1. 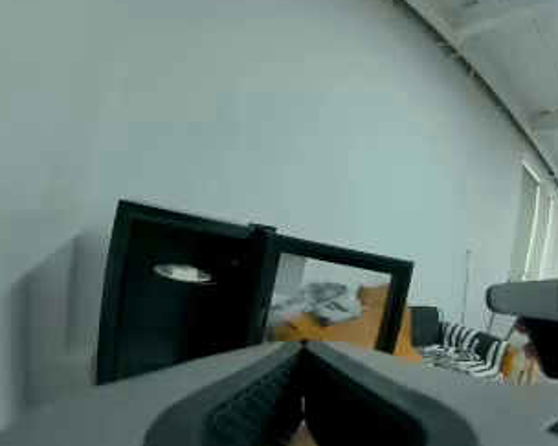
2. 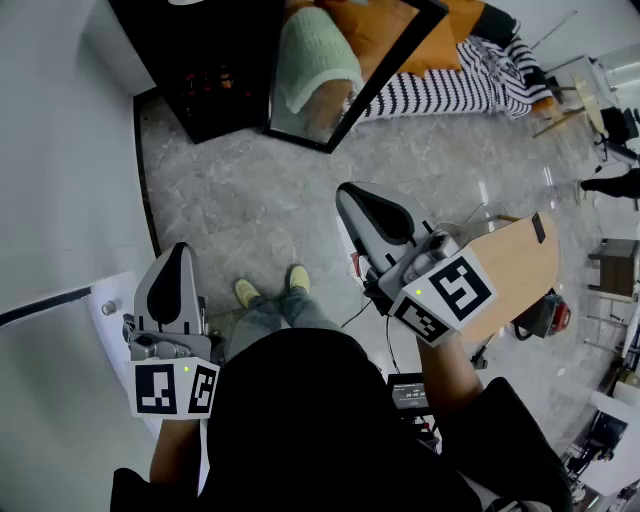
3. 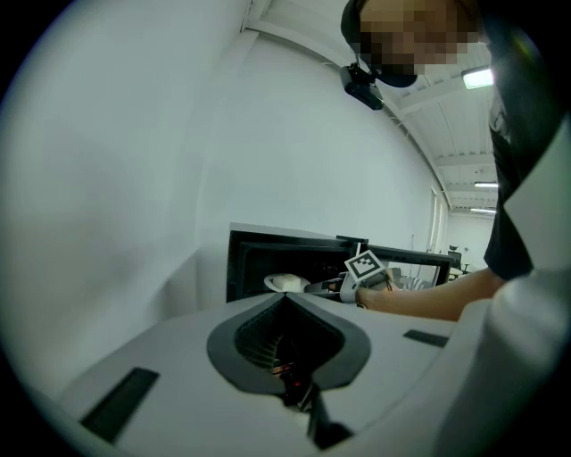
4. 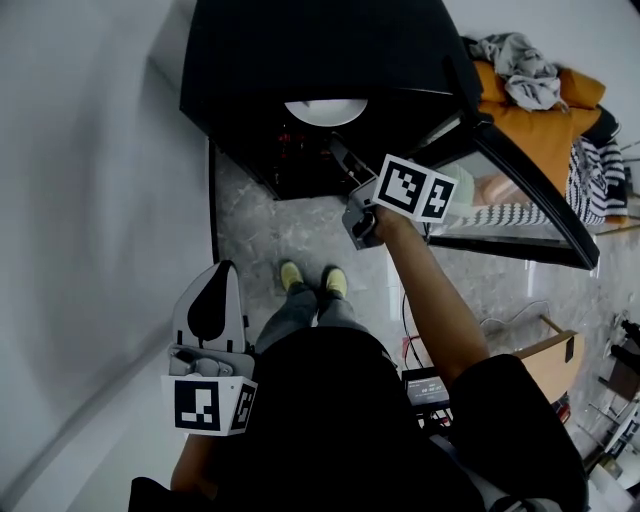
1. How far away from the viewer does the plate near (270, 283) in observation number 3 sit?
0.40 metres
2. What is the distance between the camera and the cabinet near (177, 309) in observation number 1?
0.90 metres
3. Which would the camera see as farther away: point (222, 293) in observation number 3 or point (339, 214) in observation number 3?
point (339, 214) in observation number 3
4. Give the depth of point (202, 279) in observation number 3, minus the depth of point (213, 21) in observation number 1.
-0.38 metres
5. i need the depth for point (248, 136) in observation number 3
0.68 metres
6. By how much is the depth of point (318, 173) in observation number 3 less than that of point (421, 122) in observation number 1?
0.81 metres
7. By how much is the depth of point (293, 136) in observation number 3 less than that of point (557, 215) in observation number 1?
2.88 metres
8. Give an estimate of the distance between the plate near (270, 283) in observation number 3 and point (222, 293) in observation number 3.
0.50 metres
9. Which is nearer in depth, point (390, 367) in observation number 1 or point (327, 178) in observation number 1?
point (390, 367) in observation number 1
